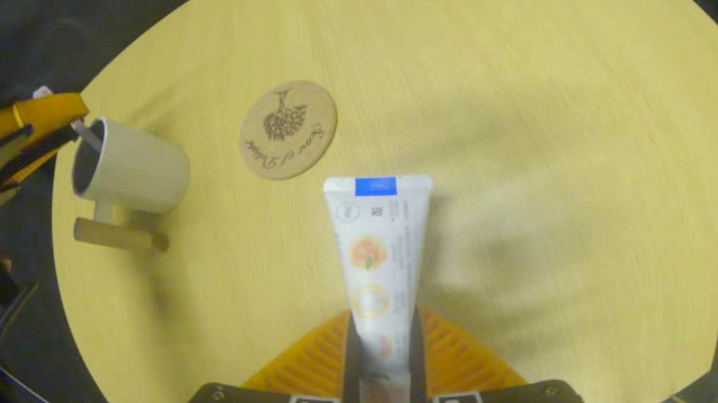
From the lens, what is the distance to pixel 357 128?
9.31 inches

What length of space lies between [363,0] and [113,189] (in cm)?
30.8

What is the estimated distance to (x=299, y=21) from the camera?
0.294 meters

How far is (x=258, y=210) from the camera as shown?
24.4 centimetres

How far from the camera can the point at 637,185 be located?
0.520ft

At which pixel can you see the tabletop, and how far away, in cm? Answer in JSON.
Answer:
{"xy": [586, 119], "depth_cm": 18.0}

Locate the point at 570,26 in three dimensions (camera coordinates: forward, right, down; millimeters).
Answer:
(191, 177, -171)

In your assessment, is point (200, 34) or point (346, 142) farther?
point (200, 34)

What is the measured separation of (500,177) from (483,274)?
0.238ft

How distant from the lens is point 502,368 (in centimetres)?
8.8

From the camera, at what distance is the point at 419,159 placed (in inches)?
8.48

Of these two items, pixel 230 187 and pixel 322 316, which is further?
pixel 230 187

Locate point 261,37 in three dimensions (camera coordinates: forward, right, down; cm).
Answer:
(30.6, -11.1, -20.8)

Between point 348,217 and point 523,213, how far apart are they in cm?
12.5

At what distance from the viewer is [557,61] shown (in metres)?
0.193

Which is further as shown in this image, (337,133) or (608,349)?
(337,133)

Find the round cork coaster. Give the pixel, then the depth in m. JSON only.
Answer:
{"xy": [288, 129], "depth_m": 0.250}

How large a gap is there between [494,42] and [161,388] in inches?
19.66

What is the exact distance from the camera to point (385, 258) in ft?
0.403
